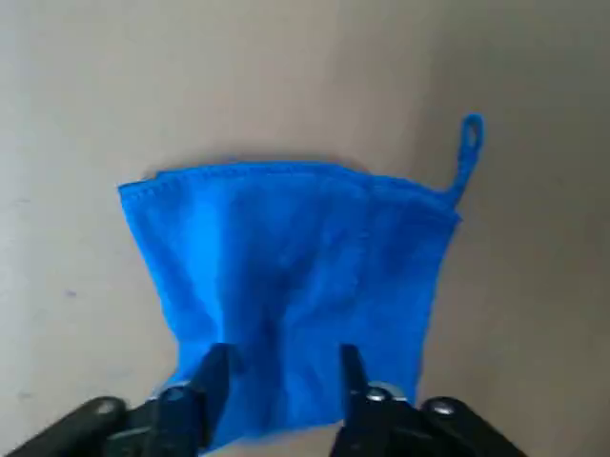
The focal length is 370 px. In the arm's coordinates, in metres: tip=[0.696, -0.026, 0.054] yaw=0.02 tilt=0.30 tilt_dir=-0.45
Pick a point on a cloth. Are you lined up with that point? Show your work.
Cloth: at (287, 261)
Where the gripper would land: (274, 327)
Error right in the image ≈ 0.008 m
Error up in the image ≈ 0.034 m
Image right, in the arm's axes = (cos(yaw), sin(yaw)) = (cos(0.02), sin(0.02)) = (1.000, 0.020)
Image up, in the arm's axes = (-sin(yaw), cos(yaw)) = (-0.020, 1.000)
Move = error right · image right + error up · image up = 0.008 · (1.000, 0.020) + 0.034 · (-0.020, 1.000) = (0.007, 0.034) m
Target = tip + move = (0.696, -0.026) + (0.007, 0.034) = (0.703, 0.008) m
Distance to move = √(0.007² + 0.034²) = 0.035 m
Lined up (within 0.02 m)? 0.035 ≥ 0.02, so no
